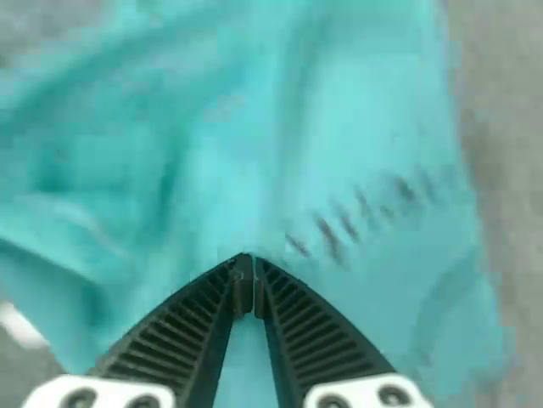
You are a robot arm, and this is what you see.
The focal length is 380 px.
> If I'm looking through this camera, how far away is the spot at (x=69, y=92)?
Around 11.9cm.
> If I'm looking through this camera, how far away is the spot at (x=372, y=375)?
Around 8.1cm.
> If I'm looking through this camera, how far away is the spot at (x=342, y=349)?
Around 8.9cm.
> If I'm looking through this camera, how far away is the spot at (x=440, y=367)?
Around 14.6cm.
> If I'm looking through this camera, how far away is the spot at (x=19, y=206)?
Around 12.3cm.
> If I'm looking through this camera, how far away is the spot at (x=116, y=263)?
Around 13.0cm.
